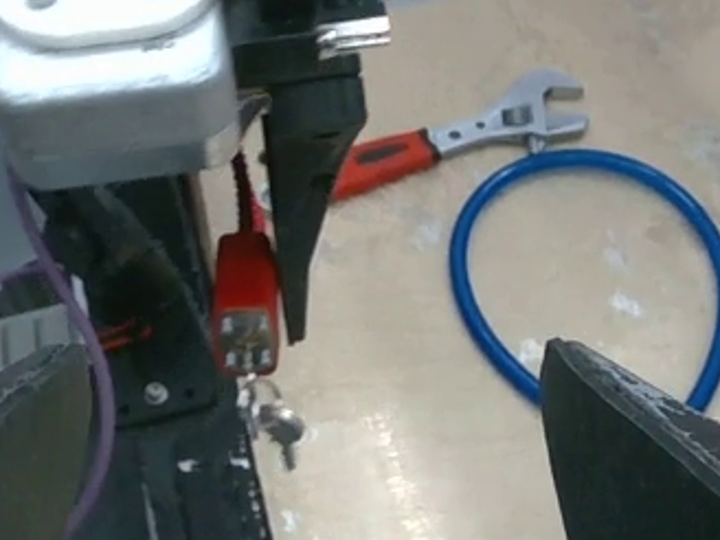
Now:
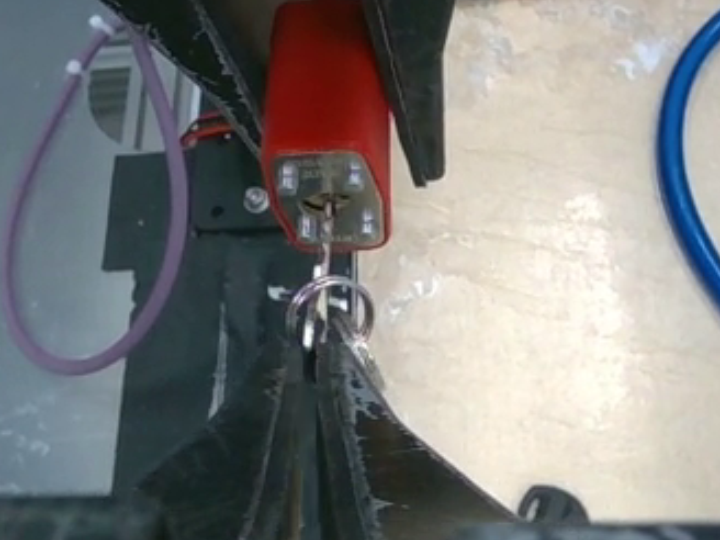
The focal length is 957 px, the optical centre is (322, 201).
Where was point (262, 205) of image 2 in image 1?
[161, 397]
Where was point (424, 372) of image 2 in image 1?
[322, 500]
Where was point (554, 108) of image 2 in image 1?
[372, 282]
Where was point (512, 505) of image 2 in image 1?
out of view
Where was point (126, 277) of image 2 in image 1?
hidden
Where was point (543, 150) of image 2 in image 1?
[371, 314]
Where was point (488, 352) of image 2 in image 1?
[368, 473]
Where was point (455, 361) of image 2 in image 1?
[344, 486]
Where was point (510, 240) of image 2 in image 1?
[363, 385]
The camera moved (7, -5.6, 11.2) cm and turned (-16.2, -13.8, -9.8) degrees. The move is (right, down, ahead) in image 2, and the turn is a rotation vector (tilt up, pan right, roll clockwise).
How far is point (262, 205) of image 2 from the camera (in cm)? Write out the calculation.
Same point in image 1: (161, 397)
Lens distortion: small
Corrected for the turn = (161, 397) rotated by (16.2, 13.8, 9.8) degrees = (387, 113)
Parallax in x = 387 - 262 = 125 px
Pixels from centre = 387 - 322 = 65 px
Depth = (focal length × move right - pixels from centre × move ahead) / parallax = (957 × 7 - 65 × 11.2) / 125 = (6699 - 728) / 125 = 5971 / 125 = 47.8 cm
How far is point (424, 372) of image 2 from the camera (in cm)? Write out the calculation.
Same point in image 1: (322, 500)
Lens distortion: small
Corrected for the turn = (322, 500) rotated by (16.2, 13.8, 9.8) degrees = (524, 239)
Parallax in y = 239 - 372 = -133 px
Pixels from centre = 239 - 201 = 38 px
Depth = (focal length × move down - pixels from centre × move ahead) / parallax = (957 × (-5.6) - 38 × 11.2) / (-133) = (-5359.2 - 425.6) / (-133) = -5784.8 / (-133) = 43.5 cm
